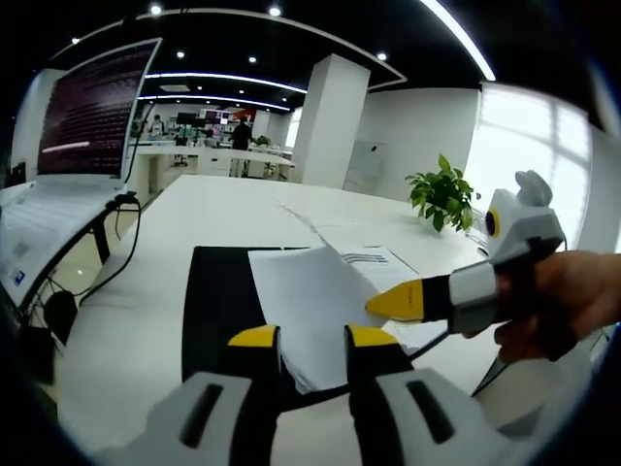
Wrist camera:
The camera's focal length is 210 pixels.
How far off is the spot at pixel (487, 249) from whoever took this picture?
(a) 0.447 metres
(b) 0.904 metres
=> b
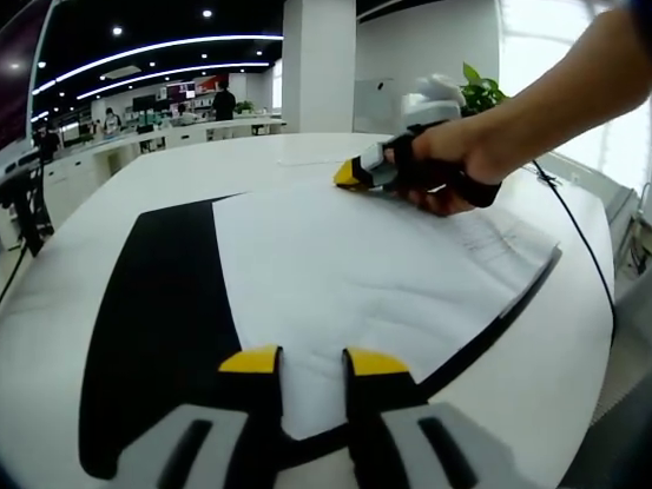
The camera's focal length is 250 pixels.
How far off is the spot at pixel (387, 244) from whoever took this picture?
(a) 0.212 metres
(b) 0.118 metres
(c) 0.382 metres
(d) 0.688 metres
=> a
